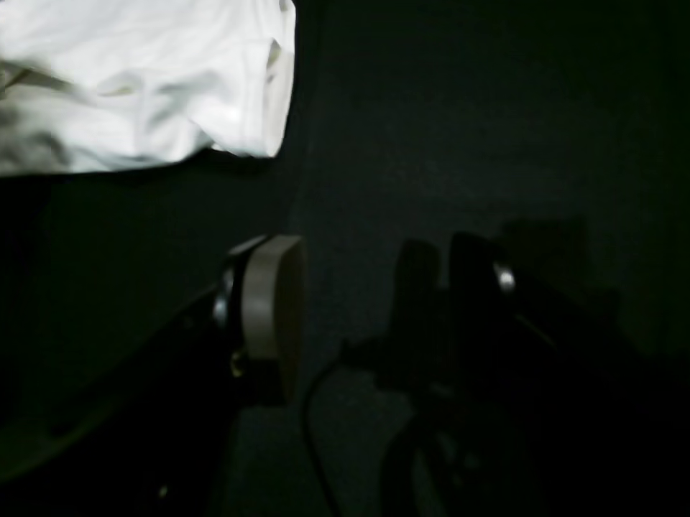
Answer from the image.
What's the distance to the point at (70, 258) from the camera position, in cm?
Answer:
27.9 cm.
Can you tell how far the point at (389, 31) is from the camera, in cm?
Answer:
26.7 cm.
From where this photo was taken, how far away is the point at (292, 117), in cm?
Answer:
26.7 cm.
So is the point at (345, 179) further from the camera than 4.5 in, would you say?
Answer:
Yes.
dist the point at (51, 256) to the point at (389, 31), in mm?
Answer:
276 mm.
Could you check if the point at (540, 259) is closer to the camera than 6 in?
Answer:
No.
